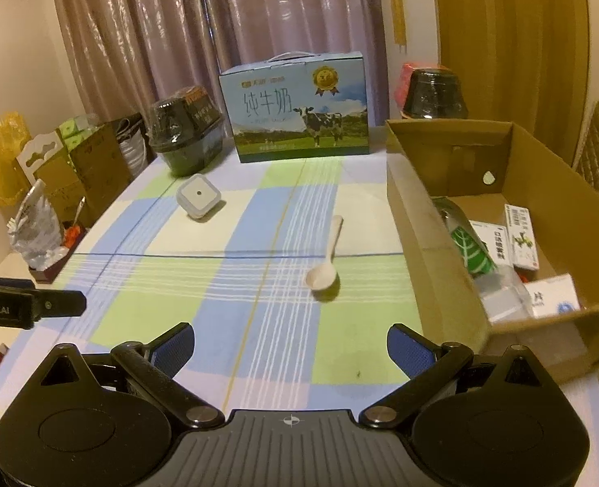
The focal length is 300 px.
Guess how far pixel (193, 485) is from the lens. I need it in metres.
That's 0.035 metres.
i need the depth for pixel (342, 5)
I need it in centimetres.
It's about 107.7 centimetres away.
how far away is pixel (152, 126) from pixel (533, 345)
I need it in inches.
It's about 26.7 inches.
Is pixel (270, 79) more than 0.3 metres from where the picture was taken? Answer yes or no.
yes
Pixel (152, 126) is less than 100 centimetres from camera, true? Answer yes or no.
yes
